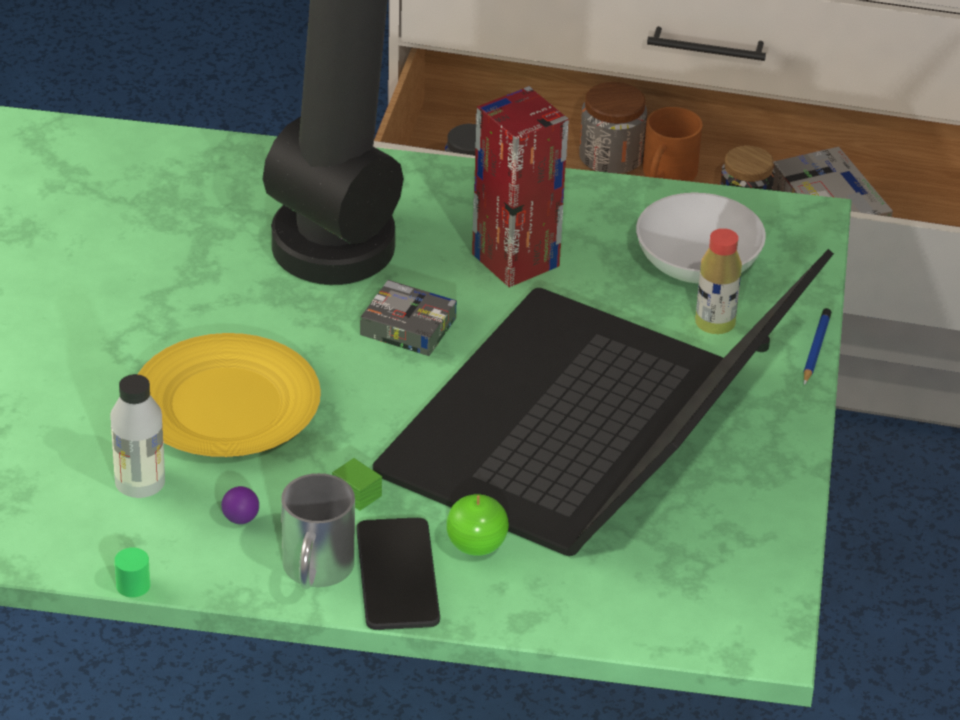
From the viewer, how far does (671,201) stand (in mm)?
3260

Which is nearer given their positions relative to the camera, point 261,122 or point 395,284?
point 395,284

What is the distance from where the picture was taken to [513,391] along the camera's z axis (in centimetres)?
304.6

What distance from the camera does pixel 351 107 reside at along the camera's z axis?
3.08m

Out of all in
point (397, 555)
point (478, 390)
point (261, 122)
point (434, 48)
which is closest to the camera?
point (397, 555)

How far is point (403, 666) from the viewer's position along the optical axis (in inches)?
147.14

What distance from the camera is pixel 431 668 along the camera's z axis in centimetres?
373.6

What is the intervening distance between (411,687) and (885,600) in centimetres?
64.2

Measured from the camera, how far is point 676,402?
9.975 feet

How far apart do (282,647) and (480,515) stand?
97.5 cm

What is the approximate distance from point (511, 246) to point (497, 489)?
0.34 metres

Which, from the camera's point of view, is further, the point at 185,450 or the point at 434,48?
the point at 434,48

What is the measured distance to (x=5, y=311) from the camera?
3139 mm

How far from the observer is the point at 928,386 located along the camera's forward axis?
4.07 metres

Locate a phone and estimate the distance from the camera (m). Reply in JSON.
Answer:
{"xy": [397, 573], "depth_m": 2.841}

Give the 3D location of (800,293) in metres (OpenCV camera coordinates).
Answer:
(0.315, -0.065, 2.891)

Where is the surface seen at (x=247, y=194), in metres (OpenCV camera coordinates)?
(-0.262, -0.186, 3.310)

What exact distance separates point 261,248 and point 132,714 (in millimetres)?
732

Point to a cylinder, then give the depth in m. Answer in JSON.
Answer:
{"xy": [132, 572], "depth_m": 2.795}
